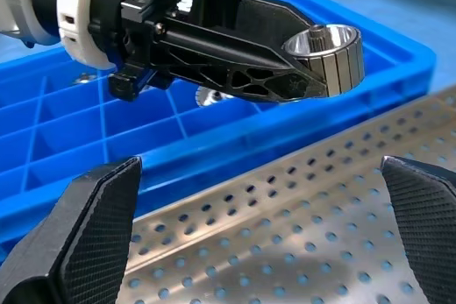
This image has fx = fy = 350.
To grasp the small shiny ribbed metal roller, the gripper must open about 0.03 m.
